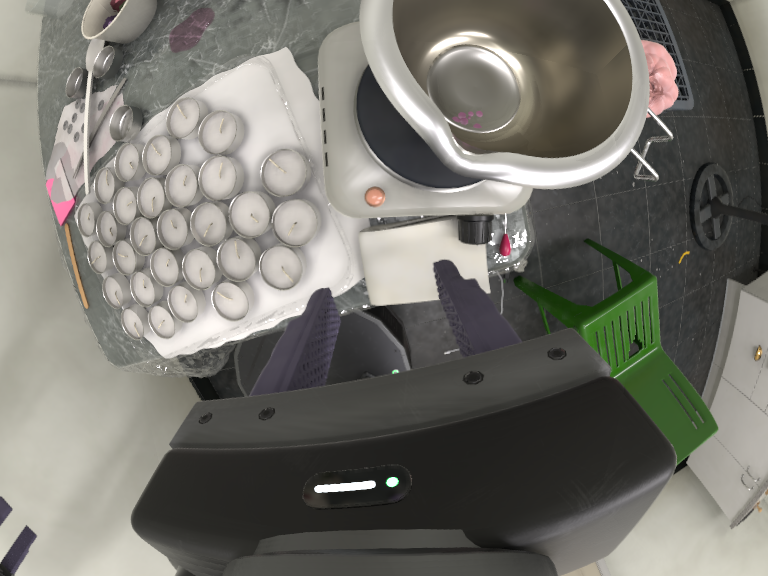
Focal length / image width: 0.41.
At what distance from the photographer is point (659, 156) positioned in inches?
35.41

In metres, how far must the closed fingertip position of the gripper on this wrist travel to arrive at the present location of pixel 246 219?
0.13

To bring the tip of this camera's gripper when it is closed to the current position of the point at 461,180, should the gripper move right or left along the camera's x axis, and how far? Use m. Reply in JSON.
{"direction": "right", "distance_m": 0.043}

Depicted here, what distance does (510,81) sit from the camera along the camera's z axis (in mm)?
145

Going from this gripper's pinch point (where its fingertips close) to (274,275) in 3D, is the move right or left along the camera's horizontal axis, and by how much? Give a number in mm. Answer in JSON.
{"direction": "left", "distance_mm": 90}

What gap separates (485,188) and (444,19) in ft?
0.34

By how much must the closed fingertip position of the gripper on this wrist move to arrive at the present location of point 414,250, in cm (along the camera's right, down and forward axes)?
(2.2, -3.1, 5.0)

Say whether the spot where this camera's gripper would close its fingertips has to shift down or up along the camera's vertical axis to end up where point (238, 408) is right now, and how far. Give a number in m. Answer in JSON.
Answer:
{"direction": "down", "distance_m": 0.030}

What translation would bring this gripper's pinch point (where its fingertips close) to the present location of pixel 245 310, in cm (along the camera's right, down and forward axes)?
(-12.1, 1.7, 7.1)

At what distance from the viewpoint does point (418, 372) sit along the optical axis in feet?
0.24

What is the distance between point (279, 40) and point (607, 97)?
241mm

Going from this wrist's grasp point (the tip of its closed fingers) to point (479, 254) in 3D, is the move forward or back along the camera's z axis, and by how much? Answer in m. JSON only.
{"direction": "forward", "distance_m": 0.052}

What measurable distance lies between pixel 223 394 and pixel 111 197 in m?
1.31

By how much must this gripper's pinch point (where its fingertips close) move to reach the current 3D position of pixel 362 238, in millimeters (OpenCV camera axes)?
(-17, -40, 47)

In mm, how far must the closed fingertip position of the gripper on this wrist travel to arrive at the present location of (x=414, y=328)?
986

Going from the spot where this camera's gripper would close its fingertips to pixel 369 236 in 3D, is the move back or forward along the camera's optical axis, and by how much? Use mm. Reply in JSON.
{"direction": "forward", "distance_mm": 43}

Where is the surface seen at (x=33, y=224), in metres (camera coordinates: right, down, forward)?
(-1.061, -0.192, 0.509)

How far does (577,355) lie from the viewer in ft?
0.20

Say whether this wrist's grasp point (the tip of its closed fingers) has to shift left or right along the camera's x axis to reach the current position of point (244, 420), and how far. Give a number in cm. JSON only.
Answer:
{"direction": "left", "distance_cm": 3.6}

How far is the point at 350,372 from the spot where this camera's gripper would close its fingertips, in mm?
792
